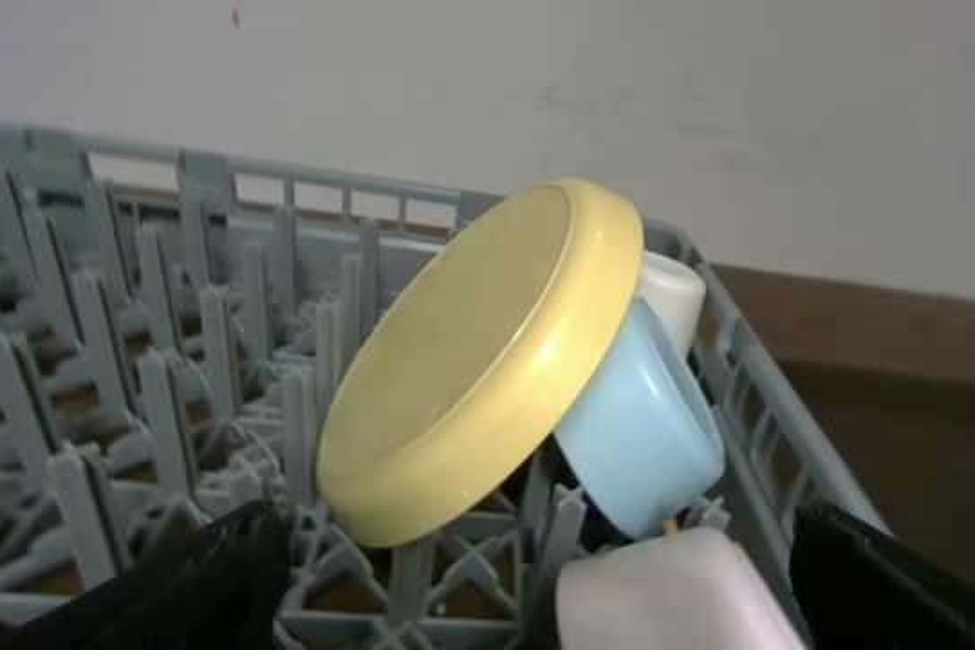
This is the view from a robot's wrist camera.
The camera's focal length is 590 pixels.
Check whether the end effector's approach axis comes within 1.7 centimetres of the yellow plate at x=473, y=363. no
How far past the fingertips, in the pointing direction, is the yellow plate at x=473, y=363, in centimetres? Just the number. 9.9
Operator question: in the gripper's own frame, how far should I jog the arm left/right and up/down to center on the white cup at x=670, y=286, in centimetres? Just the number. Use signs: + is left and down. -7.7, 5.6
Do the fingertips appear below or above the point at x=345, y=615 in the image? above
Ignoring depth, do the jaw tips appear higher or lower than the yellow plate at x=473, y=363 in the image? lower
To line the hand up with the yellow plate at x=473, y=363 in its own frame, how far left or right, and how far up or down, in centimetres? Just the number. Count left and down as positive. 2.0, 2.5
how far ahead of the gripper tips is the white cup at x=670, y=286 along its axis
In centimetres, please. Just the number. 24.2
